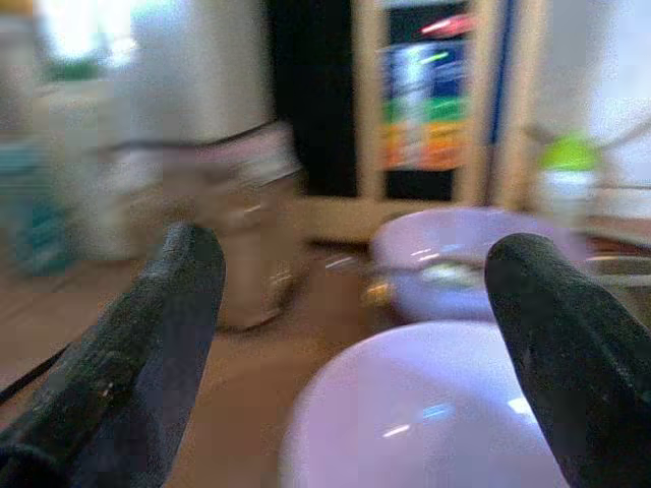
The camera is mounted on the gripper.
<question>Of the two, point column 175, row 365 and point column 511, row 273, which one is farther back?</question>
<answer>point column 511, row 273</answer>
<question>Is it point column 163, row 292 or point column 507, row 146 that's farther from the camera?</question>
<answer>point column 507, row 146</answer>
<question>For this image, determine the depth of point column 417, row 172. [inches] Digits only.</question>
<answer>14.0</answer>
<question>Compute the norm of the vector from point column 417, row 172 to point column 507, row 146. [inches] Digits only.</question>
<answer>2.9</answer>
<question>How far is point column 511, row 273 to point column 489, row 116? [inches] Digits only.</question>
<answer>10.8</answer>
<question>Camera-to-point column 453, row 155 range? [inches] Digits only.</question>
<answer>13.5</answer>
